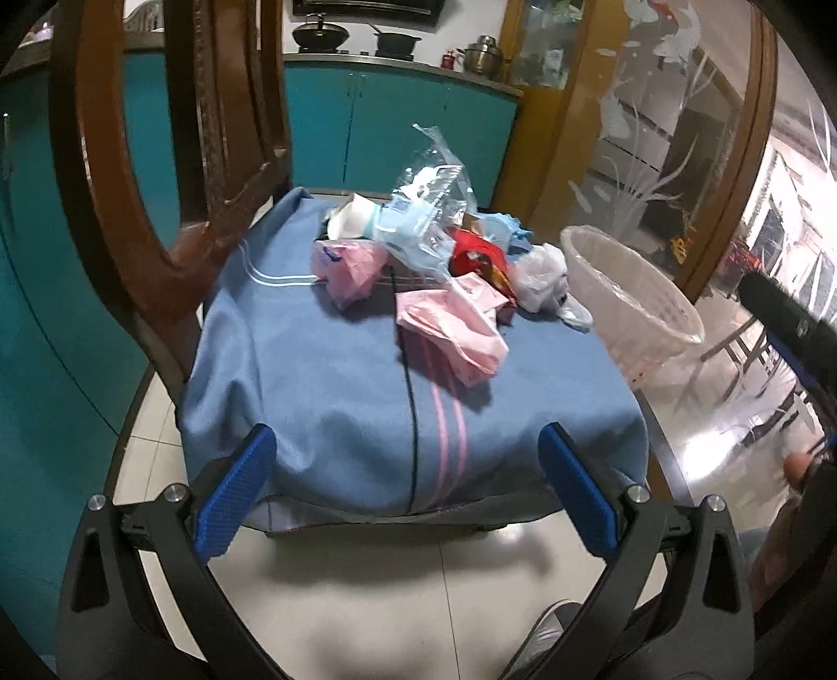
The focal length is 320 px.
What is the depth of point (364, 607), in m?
0.41
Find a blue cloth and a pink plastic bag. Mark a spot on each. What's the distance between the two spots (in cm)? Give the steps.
Blue cloth: pixel (280, 360), depth ≈ 24.3 cm
Pink plastic bag: pixel (350, 265), depth ≈ 25.6 cm
Difference across the image ≈ 9.4 cm
Depth difference = 25.6 − 24.3 = 1.3 cm
Straight-line distance = √(difference across the image² + depth difference²) = √(9.4² + 1.3²) = 9.5 cm
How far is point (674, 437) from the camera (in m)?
0.78
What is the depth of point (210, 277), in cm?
20.1
